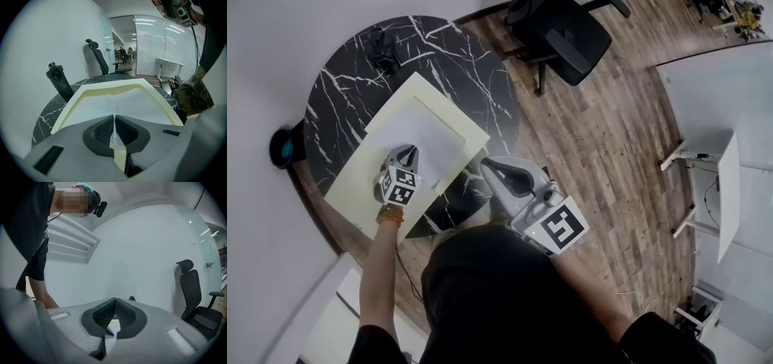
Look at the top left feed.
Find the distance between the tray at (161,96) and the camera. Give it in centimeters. Estimated at 13.9 centimeters.
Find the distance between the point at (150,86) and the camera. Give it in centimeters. Estimated at 17.7 centimeters.
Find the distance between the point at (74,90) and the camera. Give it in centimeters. Estimated at 33.8 centimeters.
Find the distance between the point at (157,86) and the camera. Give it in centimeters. Estimated at 26.9 centimeters.
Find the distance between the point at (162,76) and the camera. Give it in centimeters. Estimated at 161.1 centimeters.
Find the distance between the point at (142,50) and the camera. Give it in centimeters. Estimated at 160.9 centimeters.
